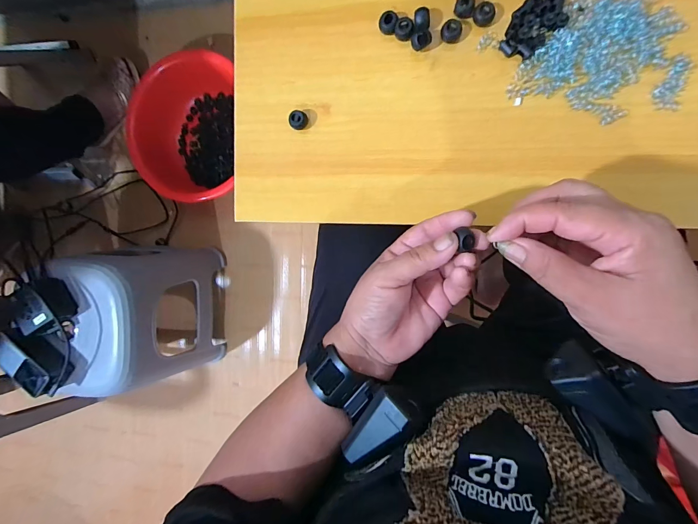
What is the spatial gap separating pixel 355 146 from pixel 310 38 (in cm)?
11.2

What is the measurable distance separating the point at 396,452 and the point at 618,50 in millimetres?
355

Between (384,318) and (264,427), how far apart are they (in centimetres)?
13.0

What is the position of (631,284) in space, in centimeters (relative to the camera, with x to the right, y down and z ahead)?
(14.2, 1.1, 16.7)

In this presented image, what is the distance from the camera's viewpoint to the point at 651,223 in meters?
0.166

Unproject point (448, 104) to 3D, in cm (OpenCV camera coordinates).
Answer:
(9.2, -14.4, 30.3)

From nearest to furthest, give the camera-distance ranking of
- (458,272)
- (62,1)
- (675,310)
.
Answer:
(675,310) → (458,272) → (62,1)

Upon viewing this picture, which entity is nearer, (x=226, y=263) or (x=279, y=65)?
(x=279, y=65)

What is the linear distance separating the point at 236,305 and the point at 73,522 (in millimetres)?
1043

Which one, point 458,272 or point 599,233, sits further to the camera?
point 458,272

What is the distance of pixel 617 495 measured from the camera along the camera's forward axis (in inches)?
7.31

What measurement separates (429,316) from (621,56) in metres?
0.264

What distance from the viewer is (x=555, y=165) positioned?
0.962 ft

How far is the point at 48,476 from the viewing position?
1136 mm

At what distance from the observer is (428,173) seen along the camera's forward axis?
0.310 metres

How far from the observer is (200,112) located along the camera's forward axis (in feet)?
2.966

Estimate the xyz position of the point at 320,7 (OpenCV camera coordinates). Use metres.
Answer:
(-0.027, -0.243, 0.316)

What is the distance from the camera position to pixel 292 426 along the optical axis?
25.5cm

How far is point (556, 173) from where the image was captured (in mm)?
294

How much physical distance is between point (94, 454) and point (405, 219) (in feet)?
4.652

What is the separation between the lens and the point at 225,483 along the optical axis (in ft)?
0.803

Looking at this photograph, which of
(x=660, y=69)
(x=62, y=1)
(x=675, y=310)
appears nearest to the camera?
(x=675, y=310)
